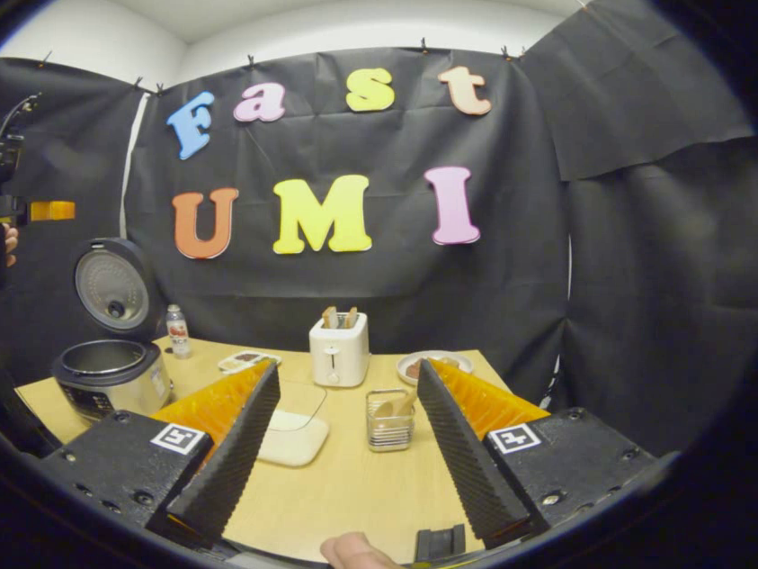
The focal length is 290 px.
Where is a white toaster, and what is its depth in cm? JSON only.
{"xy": [340, 344], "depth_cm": 65.0}
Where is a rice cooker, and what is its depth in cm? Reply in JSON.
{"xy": [116, 285], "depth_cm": 48.8}
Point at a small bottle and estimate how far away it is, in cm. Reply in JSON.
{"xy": [176, 321], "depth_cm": 77.9}
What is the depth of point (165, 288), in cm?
108.5
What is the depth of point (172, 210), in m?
1.10
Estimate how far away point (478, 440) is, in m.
0.07
